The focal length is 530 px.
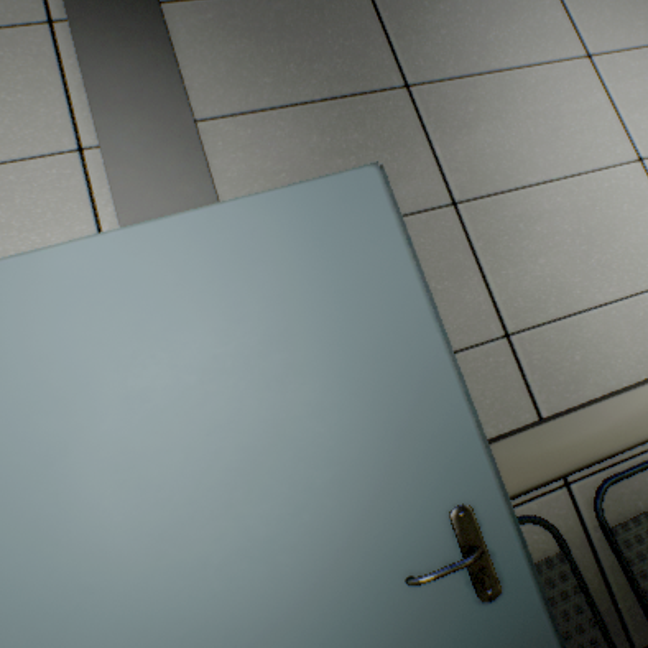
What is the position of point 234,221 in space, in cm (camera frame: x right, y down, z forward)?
(-24, -29, 148)

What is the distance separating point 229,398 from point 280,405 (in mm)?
130

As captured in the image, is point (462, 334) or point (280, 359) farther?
point (462, 334)

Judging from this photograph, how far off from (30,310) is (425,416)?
41.4 inches

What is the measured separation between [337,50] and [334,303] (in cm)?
104

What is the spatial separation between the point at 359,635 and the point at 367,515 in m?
0.26

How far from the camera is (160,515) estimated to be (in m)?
1.31

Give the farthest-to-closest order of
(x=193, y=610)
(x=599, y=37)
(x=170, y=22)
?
(x=599, y=37) > (x=170, y=22) > (x=193, y=610)

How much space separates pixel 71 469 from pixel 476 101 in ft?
5.76

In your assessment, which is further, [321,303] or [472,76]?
[472,76]

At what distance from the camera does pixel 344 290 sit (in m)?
1.44

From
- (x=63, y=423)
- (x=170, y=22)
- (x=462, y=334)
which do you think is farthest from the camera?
(x=170, y=22)

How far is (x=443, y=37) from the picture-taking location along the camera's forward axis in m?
1.95

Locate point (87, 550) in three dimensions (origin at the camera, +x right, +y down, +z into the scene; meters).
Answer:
(-0.54, 0.52, 1.29)

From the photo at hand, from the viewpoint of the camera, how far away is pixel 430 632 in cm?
126

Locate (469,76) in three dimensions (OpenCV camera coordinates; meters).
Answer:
(0.56, -0.94, 1.92)

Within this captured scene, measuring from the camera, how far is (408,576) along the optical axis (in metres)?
1.26

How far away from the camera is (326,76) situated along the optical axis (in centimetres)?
184

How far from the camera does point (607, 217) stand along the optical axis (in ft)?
6.03

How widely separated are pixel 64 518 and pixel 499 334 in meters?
1.30

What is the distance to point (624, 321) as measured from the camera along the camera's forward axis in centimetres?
174

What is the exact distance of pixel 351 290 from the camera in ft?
4.73

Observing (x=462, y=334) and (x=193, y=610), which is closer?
(x=193, y=610)
